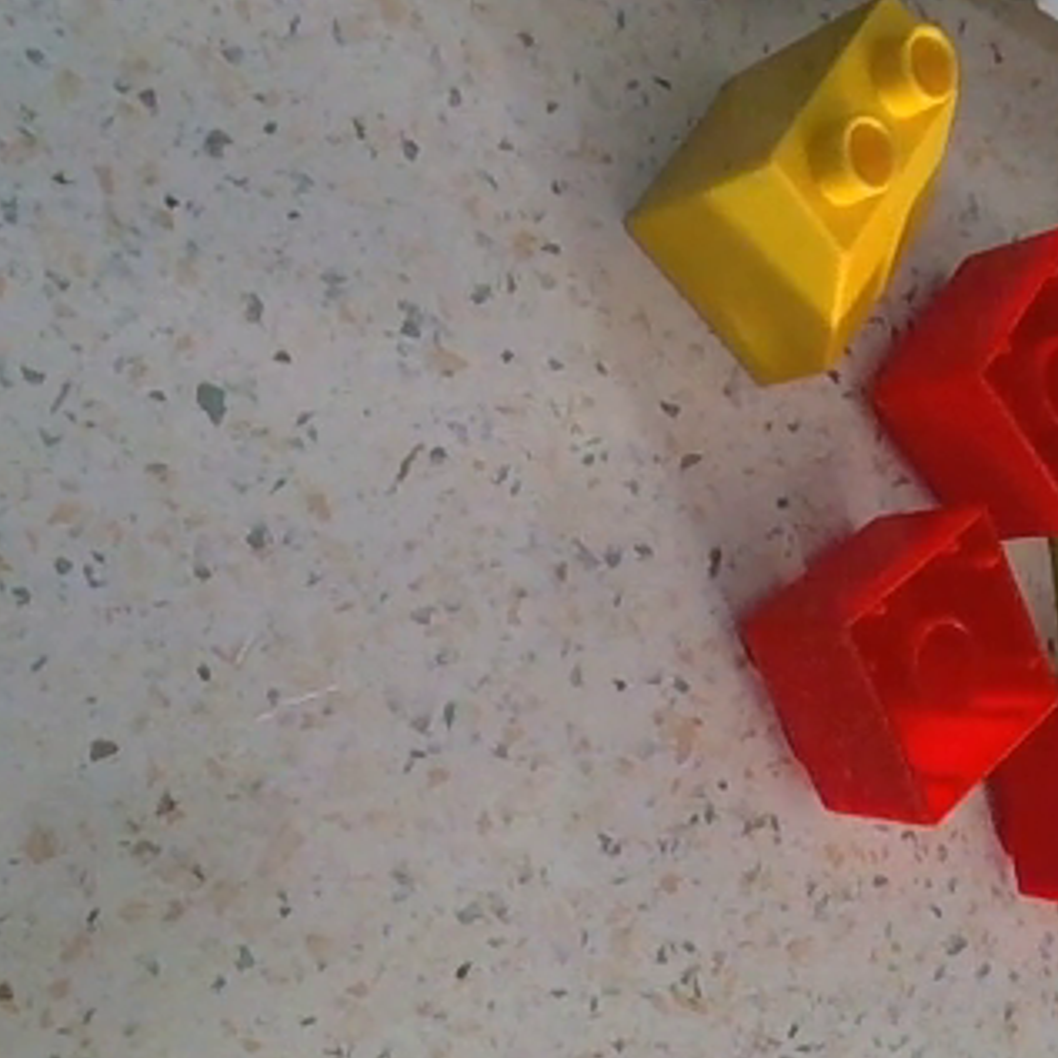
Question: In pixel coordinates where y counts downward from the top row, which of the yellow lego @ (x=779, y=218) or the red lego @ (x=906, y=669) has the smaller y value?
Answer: the yellow lego

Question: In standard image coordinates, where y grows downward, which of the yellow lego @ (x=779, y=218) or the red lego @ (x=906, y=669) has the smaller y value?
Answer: the yellow lego

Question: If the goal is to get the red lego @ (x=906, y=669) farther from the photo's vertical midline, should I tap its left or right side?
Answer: left

